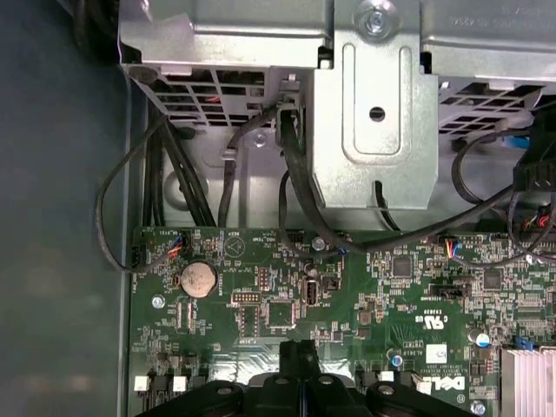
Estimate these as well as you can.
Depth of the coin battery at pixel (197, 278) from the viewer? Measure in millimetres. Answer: Its depth is about 198 millimetres.
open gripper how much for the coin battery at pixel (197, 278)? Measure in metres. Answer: Best guess: 0.021 metres.
